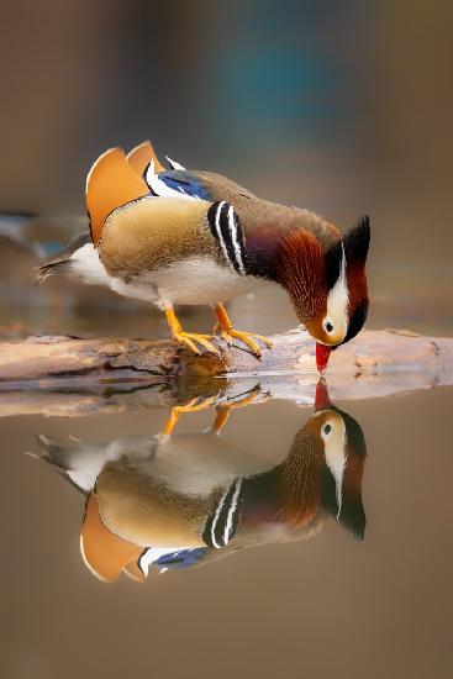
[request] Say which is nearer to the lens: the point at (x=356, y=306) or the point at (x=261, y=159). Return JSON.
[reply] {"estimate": "point at (x=356, y=306)"}
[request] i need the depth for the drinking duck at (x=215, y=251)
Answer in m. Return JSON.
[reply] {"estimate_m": 1.35}
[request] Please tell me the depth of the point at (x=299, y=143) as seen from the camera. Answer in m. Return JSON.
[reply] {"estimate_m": 1.75}
